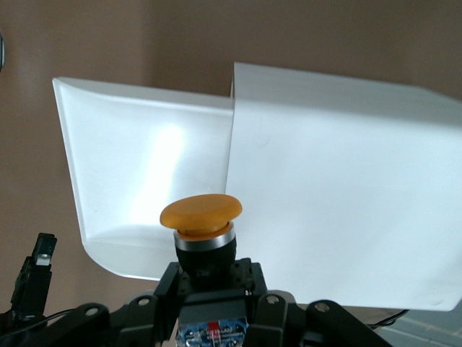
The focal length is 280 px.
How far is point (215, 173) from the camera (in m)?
0.321
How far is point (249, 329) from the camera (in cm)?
9.1
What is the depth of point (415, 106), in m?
0.354
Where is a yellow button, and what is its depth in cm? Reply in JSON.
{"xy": [198, 216], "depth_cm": 12.4}
